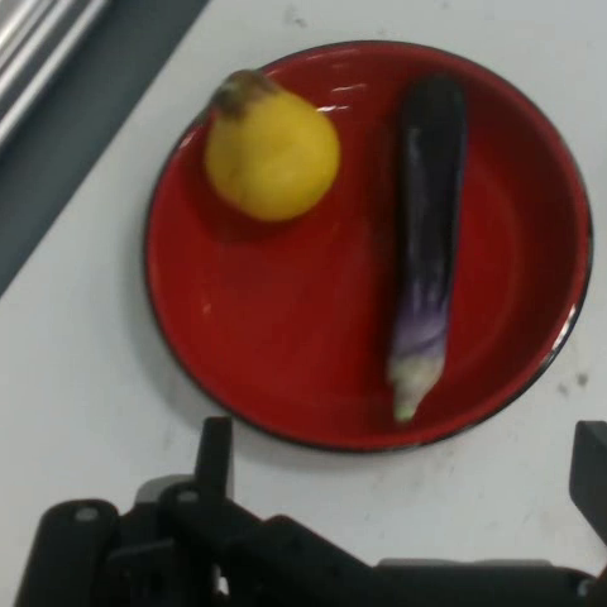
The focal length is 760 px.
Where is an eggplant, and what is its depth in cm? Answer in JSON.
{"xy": [428, 239], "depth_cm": 40.6}
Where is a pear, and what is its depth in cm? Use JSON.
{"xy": [272, 152], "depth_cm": 40.9}
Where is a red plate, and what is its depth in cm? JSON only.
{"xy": [285, 329], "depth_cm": 43.4}
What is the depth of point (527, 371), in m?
0.385
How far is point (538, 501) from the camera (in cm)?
39.5
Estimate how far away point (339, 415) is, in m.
0.410
